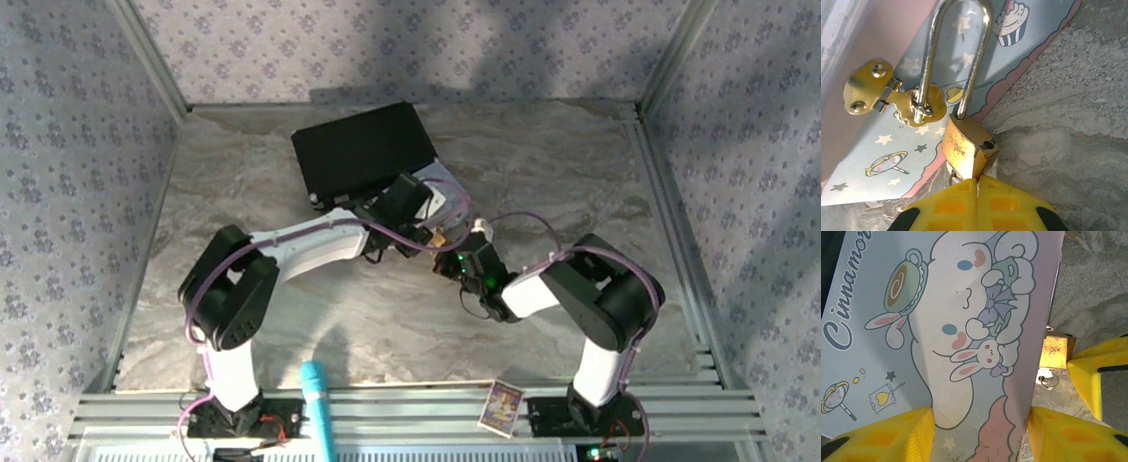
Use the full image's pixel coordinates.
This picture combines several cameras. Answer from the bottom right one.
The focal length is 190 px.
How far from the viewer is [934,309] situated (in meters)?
0.091

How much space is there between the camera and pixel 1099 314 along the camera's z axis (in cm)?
14.9

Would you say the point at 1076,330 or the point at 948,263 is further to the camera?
the point at 1076,330

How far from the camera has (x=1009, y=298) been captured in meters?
0.079

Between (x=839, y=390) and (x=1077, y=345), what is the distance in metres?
0.165

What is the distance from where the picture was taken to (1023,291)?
7.9 cm

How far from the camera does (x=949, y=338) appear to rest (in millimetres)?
88

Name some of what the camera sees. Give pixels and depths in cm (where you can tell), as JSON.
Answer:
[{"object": "padlock", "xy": [1056, 351]}, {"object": "small silvery key", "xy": [1044, 375]}, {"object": "pastel tin box", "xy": [964, 327], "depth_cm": 8.5}]

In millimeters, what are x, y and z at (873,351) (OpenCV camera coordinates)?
(-53, 3, 100)

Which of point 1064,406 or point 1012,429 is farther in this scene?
point 1064,406

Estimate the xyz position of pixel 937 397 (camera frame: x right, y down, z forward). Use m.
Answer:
(-0.017, 0.024, 0.088)

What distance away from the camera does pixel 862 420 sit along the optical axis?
9.5cm

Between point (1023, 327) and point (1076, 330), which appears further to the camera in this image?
point (1076, 330)

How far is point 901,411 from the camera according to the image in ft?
0.307

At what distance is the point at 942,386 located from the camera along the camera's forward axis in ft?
0.288

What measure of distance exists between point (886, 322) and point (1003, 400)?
0.238 feet

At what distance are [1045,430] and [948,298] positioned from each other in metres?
0.069

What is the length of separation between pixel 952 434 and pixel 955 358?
0.111 feet
